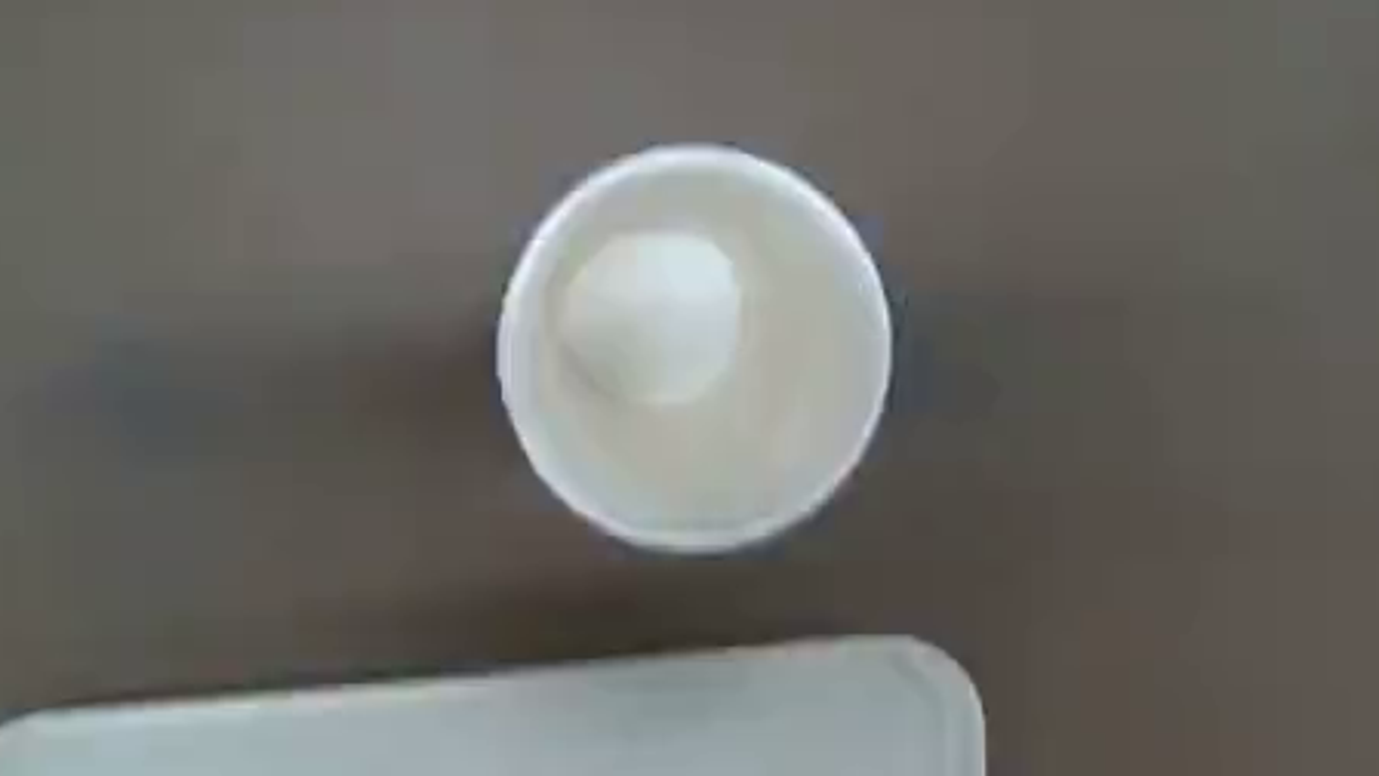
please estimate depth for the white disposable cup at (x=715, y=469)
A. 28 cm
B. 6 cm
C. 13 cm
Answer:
A
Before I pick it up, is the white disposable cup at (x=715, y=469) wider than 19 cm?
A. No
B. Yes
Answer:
A
